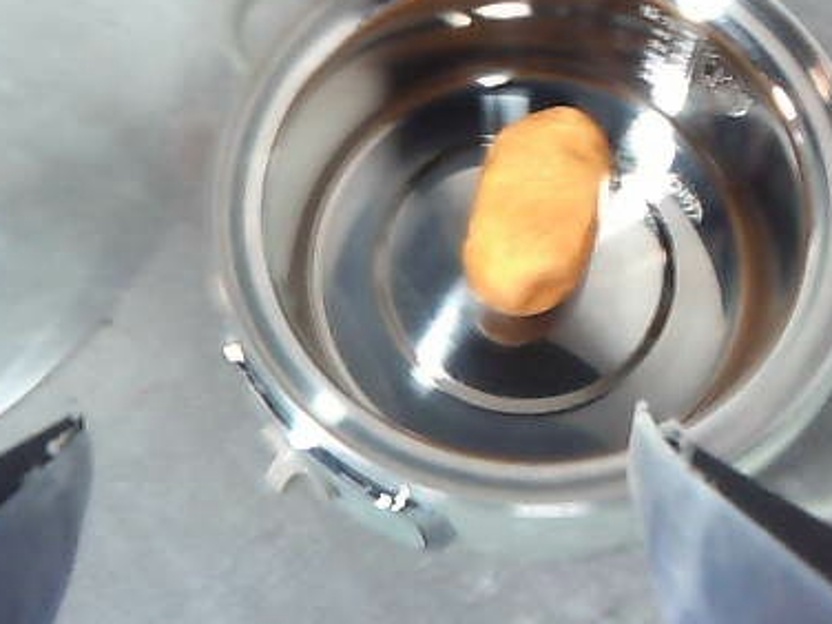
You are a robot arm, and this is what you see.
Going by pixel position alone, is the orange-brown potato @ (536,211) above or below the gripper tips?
above
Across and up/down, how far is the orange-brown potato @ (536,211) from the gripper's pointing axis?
right: 6.3 centimeters, down: 5.5 centimeters
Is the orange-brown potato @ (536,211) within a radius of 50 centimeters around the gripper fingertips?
yes
